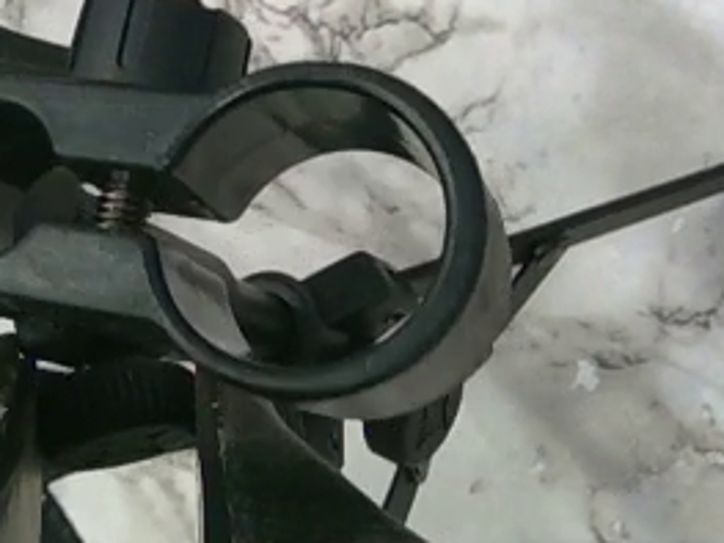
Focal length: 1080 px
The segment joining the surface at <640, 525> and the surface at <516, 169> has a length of 3.7 in.
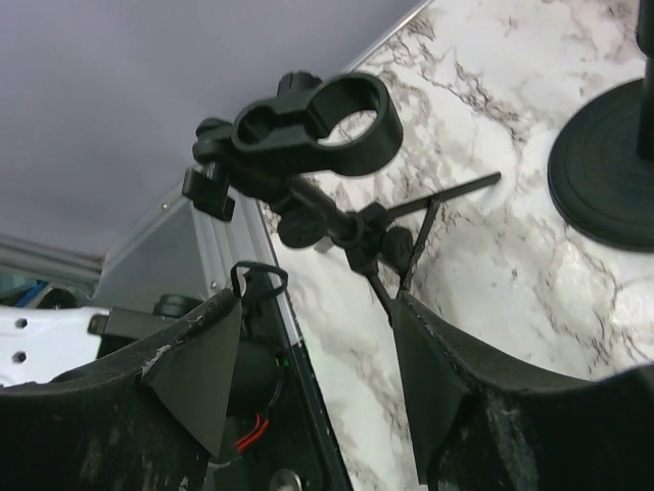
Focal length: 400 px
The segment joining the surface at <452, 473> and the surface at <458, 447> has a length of 0.3 in.
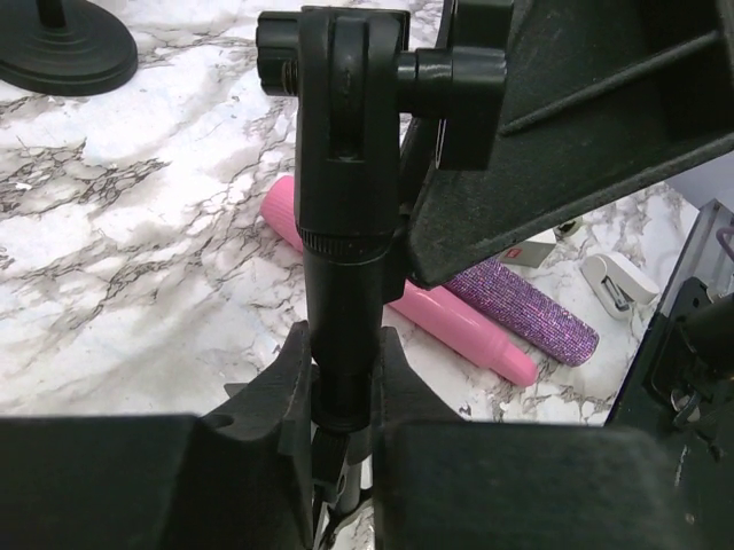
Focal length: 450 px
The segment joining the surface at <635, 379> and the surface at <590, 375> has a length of 2.0 in.
